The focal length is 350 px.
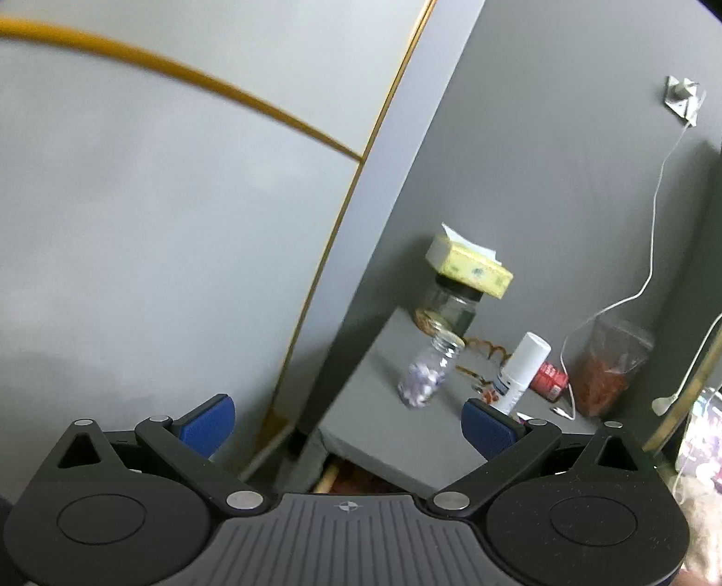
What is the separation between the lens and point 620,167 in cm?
52.2

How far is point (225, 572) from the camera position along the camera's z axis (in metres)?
0.04

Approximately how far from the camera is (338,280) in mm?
599

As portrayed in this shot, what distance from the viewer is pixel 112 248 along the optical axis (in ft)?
0.53

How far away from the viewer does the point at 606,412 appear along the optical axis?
0.55 m

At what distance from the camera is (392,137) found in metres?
0.51

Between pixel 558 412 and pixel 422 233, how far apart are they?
41.7 centimetres

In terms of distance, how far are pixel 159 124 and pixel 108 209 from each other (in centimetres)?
5.4

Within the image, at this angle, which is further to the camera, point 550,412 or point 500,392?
point 550,412

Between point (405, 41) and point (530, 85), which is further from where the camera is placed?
point (530, 85)

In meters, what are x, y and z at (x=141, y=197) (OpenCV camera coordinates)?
(-0.125, -0.058, 0.166)

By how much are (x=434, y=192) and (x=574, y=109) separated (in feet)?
1.16

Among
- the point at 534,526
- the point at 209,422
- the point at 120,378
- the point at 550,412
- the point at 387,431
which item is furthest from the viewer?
the point at 550,412

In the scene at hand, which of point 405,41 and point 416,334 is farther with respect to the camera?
point 416,334

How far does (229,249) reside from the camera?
284 millimetres

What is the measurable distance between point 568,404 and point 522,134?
20.64 inches

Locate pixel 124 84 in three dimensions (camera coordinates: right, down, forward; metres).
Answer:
(-0.112, -0.105, 0.117)

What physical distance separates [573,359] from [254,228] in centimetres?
65.8

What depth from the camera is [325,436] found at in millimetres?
270

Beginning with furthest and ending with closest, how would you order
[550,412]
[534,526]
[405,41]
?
[550,412]
[405,41]
[534,526]

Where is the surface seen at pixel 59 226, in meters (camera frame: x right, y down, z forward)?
(-0.147, -0.036, 0.120)

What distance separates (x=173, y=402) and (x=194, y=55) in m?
0.30

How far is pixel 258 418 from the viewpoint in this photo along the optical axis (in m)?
0.57
